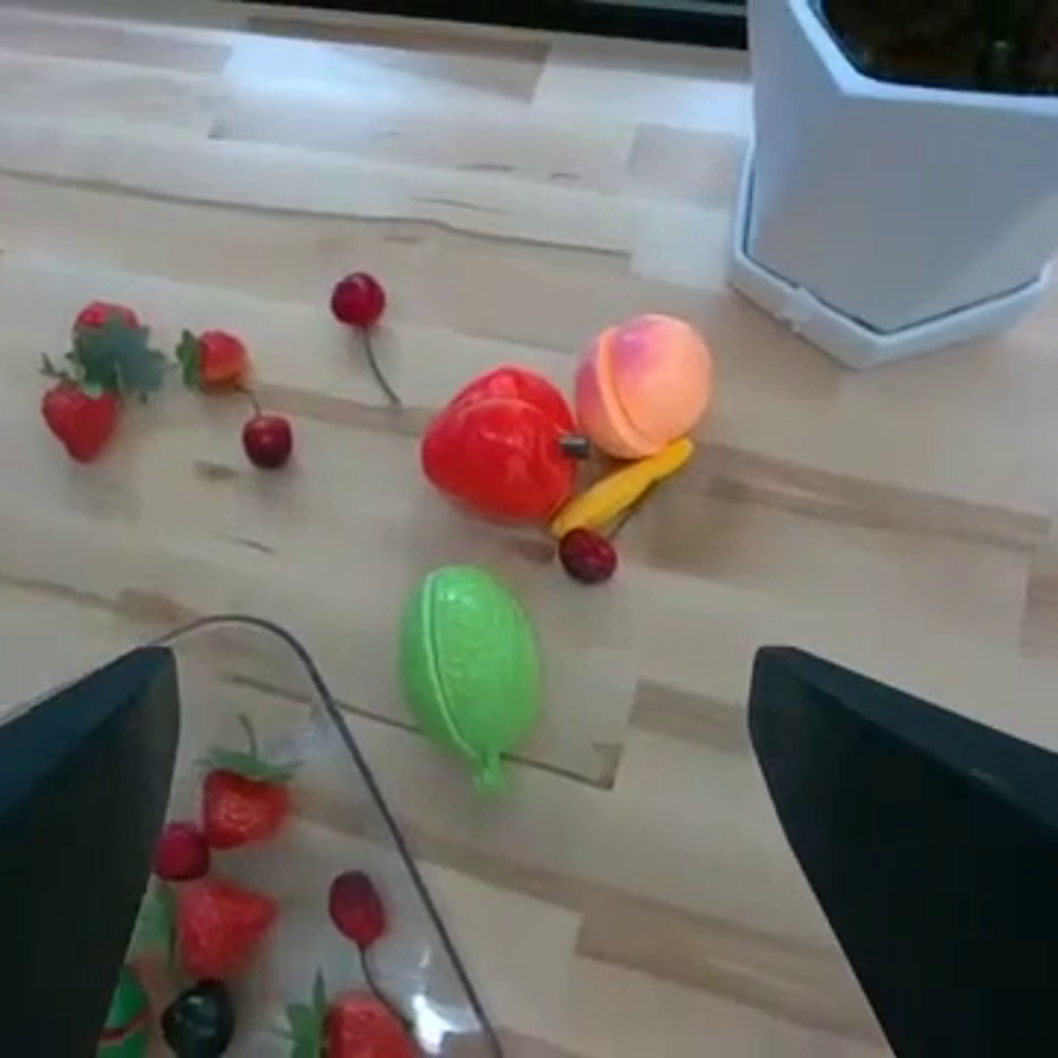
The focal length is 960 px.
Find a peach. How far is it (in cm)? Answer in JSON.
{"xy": [642, 377], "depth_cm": 36.8}
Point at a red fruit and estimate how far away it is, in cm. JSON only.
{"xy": [501, 442], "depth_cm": 36.0}
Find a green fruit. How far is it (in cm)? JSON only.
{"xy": [471, 662], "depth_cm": 33.5}
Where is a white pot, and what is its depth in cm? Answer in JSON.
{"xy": [965, 177], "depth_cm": 29.3}
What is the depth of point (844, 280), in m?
0.364
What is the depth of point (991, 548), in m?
0.361
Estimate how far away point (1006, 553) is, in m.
0.359
